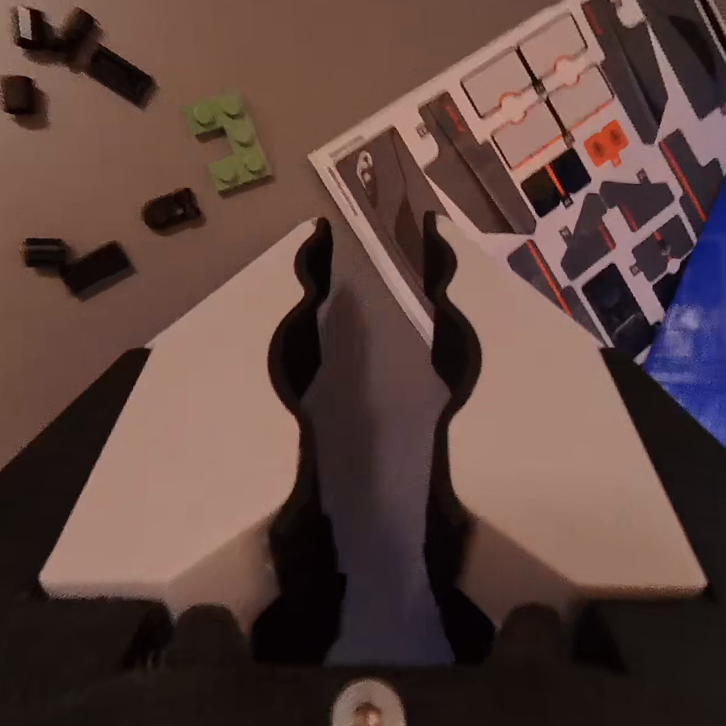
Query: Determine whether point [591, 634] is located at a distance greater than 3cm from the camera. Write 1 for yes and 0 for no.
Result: 1
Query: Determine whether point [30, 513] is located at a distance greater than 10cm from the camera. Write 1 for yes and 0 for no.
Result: 0
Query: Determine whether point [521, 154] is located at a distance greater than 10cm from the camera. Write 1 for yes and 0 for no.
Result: 1
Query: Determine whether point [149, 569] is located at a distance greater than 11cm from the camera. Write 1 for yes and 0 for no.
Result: 0
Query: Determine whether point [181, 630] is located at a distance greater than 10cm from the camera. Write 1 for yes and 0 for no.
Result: 0
